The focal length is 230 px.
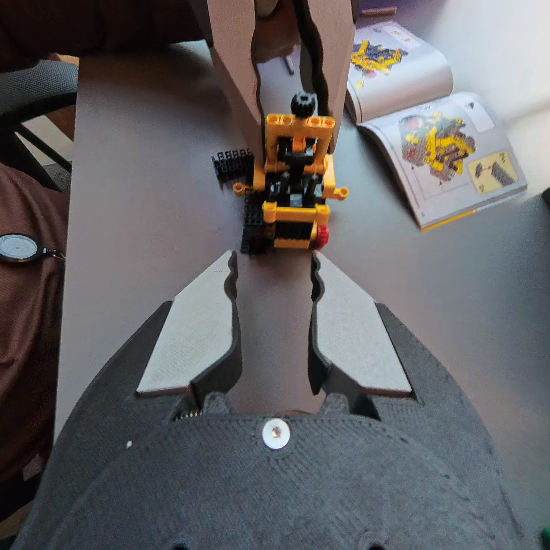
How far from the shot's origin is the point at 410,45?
22.9 cm

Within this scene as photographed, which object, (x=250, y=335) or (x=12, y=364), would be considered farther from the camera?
(x=12, y=364)

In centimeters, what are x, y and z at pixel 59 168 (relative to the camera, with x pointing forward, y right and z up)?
(110.1, -102.8, 50.6)

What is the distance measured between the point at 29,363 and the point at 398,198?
0.360 m

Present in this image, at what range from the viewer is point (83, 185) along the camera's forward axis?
0.677 feet

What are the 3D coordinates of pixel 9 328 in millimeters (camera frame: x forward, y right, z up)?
(197, -227, -46)

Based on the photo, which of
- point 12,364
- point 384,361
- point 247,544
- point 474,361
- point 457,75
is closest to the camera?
point 247,544

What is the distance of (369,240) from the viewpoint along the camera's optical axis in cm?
18.7

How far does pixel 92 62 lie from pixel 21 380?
0.331 m

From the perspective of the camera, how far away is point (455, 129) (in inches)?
7.68

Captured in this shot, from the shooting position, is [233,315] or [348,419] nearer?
[348,419]

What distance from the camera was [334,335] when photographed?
7.8cm

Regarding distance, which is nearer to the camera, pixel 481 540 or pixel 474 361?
pixel 481 540

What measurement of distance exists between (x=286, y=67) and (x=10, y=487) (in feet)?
2.183

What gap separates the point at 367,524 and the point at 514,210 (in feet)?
0.838

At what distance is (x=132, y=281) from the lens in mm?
181

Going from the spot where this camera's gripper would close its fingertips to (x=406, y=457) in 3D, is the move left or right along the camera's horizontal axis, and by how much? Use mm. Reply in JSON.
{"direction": "right", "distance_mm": 27}

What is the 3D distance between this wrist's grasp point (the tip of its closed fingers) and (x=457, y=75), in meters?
0.277

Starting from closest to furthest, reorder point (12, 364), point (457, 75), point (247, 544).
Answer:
point (247, 544) < point (12, 364) < point (457, 75)

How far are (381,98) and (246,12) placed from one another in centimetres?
15.1

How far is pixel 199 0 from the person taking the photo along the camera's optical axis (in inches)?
4.58

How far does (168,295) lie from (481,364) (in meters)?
0.229

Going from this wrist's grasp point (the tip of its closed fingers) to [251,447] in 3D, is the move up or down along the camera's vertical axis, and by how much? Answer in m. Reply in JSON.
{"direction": "down", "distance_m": 0.050}

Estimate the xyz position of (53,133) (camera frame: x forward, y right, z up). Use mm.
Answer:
(1133, -1085, 693)

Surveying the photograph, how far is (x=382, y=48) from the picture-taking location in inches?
9.05

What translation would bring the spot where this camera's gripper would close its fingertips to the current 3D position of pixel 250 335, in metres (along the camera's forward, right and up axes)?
(0.015, -0.017, -0.058)

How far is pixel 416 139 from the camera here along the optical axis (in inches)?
7.64
